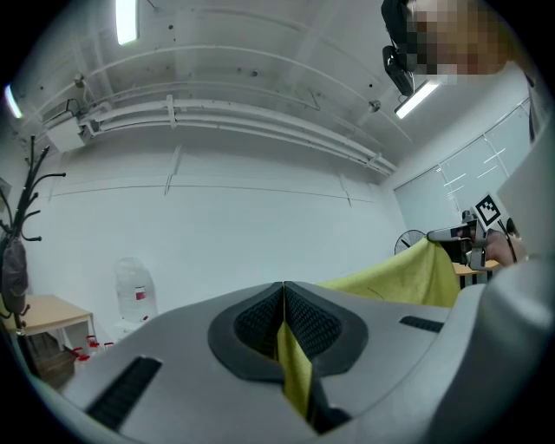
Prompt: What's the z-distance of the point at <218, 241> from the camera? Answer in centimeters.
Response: 110.7

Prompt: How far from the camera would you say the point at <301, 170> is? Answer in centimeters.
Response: 179.7

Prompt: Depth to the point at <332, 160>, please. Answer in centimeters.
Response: 219.8

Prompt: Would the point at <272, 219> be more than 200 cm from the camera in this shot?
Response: no

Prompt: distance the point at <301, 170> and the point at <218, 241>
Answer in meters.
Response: 1.435

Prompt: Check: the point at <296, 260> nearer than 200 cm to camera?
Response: yes

